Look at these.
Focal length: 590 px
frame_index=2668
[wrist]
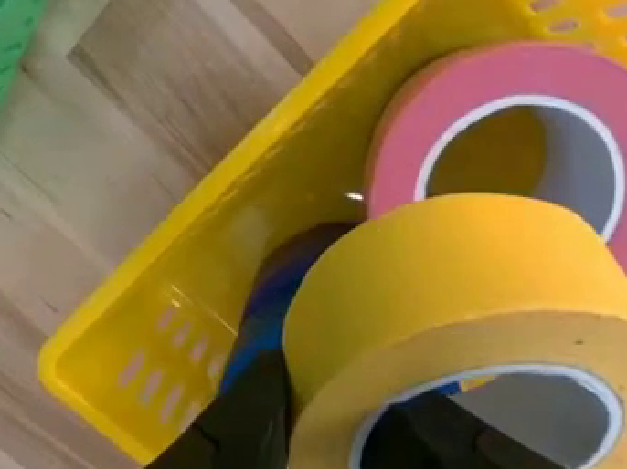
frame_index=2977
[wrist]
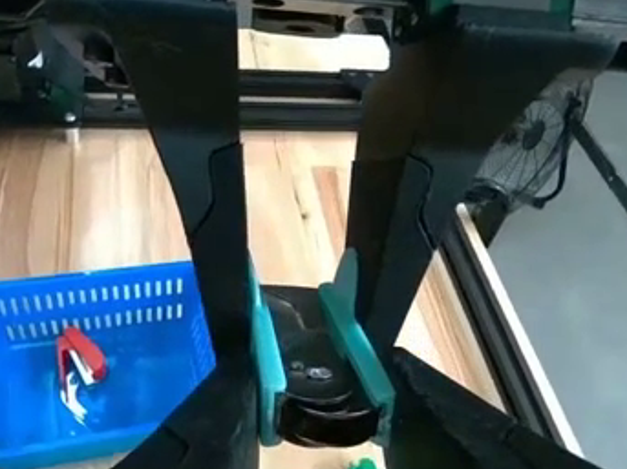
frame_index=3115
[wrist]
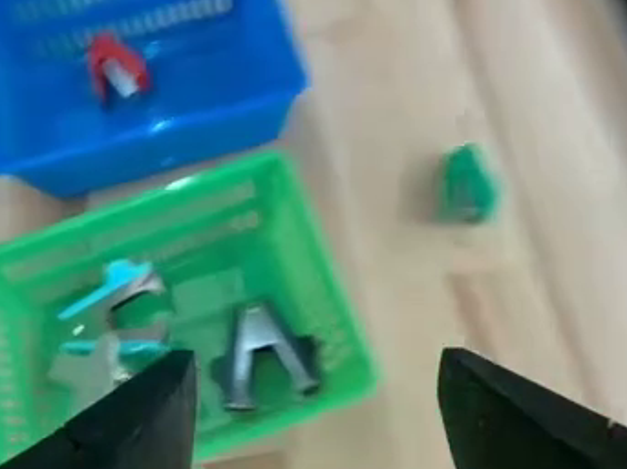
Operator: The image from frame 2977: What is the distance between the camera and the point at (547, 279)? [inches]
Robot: 68.7 in.
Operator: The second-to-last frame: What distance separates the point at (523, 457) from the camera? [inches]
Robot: 2.6 in.
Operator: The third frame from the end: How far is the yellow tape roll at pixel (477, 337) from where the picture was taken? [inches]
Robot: 3.1 in.
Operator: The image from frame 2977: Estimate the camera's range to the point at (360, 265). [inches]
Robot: 5.0 in.
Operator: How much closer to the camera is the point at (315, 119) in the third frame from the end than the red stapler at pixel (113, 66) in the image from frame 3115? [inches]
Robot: 6.4 in.
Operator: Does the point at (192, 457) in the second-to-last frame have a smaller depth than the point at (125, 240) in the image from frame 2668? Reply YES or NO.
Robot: YES.
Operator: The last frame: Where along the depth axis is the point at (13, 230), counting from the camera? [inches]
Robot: 12.1 in.
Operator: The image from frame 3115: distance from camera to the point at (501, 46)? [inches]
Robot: 14.1 in.
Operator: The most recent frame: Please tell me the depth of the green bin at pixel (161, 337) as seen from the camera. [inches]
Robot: 10.5 in.
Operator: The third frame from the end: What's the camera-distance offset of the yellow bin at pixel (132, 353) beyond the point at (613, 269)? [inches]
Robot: 2.4 in.
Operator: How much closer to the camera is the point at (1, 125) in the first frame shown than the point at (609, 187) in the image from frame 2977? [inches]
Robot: 76.8 in.
